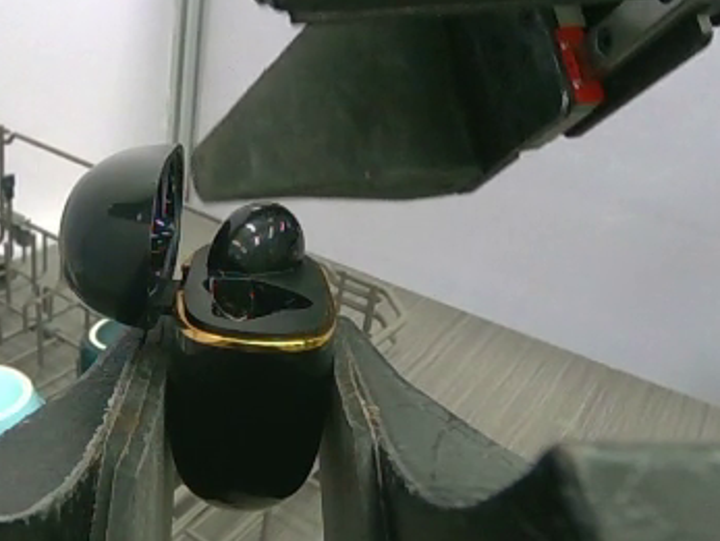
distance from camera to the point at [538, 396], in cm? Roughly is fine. roughly 73 cm
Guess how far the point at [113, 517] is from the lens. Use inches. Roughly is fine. roughly 3 in
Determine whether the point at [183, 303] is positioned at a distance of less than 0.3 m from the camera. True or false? true
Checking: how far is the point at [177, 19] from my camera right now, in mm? roughly 950 mm
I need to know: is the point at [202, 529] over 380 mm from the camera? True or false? true
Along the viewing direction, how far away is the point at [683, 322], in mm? roughly 804 mm
